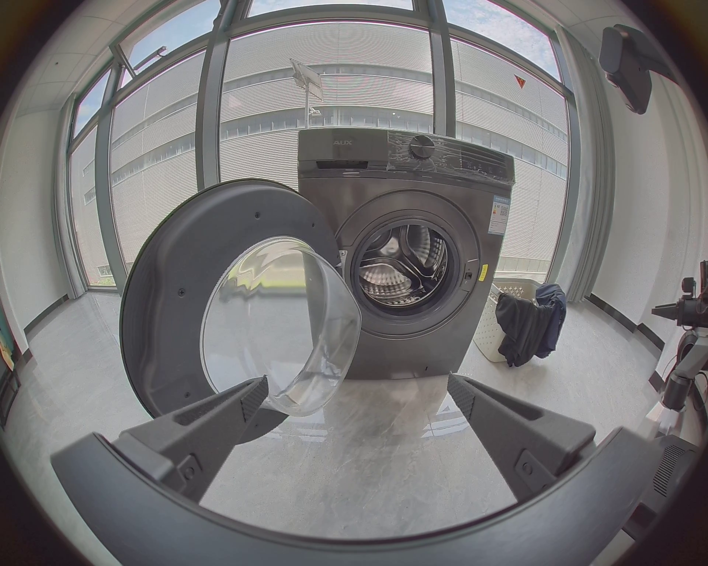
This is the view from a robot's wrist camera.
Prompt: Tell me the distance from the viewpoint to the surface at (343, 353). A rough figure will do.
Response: around 38cm

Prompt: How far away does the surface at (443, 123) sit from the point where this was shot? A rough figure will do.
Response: around 85cm

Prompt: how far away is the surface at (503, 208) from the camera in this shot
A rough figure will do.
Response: around 44cm

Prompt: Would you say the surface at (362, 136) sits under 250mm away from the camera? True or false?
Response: false

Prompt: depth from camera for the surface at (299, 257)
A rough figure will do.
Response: around 31cm

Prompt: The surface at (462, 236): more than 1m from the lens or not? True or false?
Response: false

